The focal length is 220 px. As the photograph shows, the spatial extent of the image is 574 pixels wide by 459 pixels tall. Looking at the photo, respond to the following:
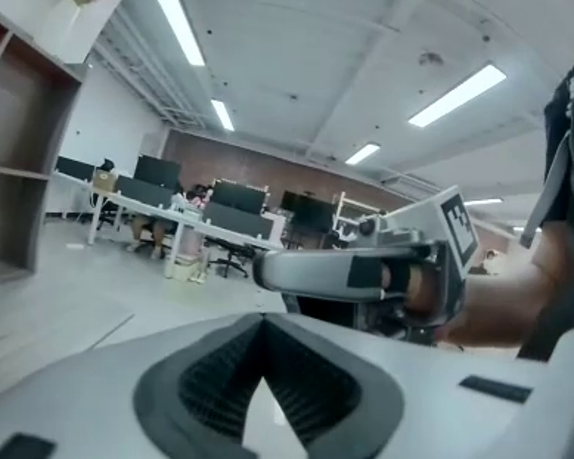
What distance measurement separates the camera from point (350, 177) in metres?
4.23

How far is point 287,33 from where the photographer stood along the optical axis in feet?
5.04

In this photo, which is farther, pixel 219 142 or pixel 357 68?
pixel 219 142

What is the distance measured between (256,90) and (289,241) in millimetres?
2591

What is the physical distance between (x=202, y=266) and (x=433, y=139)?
348.6cm

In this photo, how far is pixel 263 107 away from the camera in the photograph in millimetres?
3120

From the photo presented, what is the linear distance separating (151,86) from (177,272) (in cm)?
308.7

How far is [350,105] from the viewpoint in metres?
2.54

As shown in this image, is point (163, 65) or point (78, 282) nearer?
point (78, 282)

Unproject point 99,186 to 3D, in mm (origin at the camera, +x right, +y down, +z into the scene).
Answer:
(-1954, -422, 1837)

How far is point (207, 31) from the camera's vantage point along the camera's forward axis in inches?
62.54

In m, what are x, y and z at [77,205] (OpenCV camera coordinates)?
(-2.952, -0.282, 2.361)

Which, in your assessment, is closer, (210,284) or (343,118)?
(210,284)

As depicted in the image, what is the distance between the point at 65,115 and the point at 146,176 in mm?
1895

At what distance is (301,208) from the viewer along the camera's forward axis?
13.482ft

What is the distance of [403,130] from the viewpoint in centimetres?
278.5

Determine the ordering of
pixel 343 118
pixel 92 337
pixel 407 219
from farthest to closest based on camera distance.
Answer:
pixel 343 118, pixel 92 337, pixel 407 219

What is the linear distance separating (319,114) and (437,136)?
66.31 inches

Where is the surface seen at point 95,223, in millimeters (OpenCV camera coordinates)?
(-2066, -26, 1912)

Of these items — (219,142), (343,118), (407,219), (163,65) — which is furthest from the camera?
(219,142)

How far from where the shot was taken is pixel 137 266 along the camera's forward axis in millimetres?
1992

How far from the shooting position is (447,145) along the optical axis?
277.1cm

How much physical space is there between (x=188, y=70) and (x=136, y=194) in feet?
5.96
